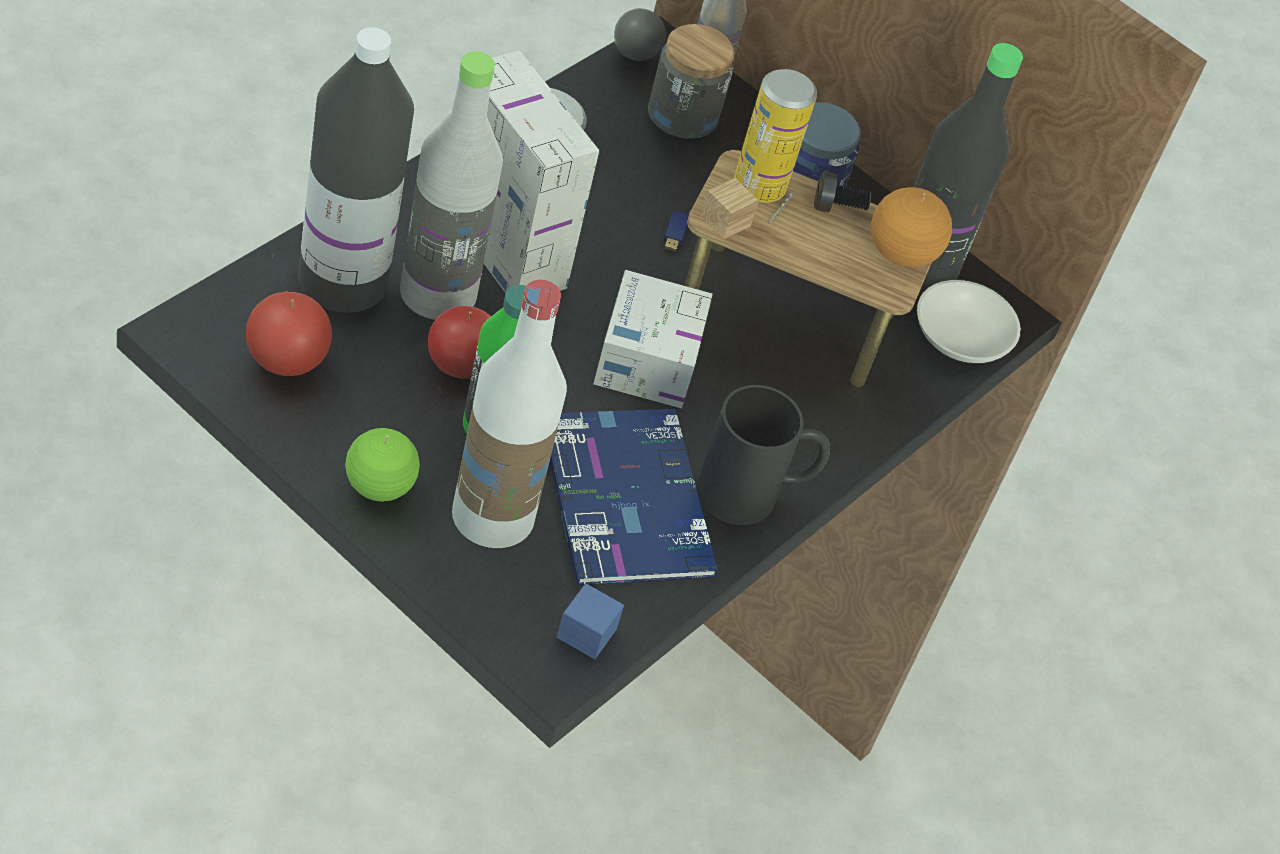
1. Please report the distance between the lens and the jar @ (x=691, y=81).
8.0 feet
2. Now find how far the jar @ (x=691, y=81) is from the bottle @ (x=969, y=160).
1.1 feet
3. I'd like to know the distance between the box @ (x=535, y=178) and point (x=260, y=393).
1.1 feet
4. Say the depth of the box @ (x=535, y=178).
7.2 feet
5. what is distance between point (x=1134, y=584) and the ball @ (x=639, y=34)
4.2 feet
